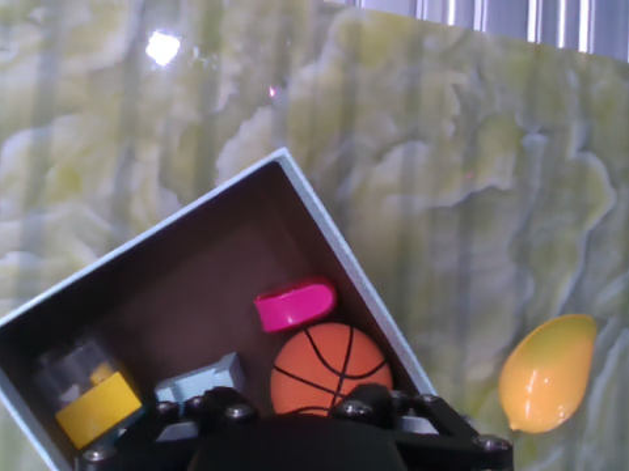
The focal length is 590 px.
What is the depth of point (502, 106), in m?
0.362
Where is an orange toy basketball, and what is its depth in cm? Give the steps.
Position in the image: (330, 359)
Edges: (271, 390), (377, 346)
Apparent size = √((377 − 271)² + (390 − 346)²) = 115 px
Real size ≈ 5.3 cm
Depth = focal length × real size ÷ apparent size = 590 × 5.3 ÷ 115 = 27.2 cm
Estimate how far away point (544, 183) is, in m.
0.369
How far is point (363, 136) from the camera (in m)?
0.336
